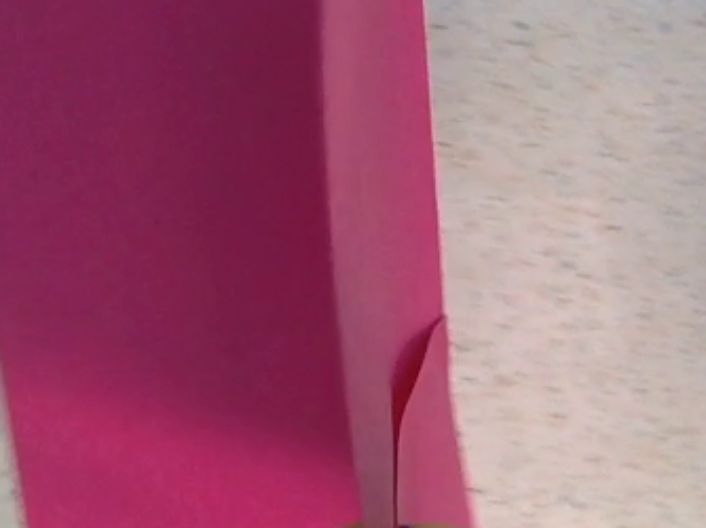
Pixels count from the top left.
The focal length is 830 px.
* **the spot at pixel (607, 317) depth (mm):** 338
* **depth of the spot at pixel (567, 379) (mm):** 329
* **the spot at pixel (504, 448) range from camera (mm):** 319
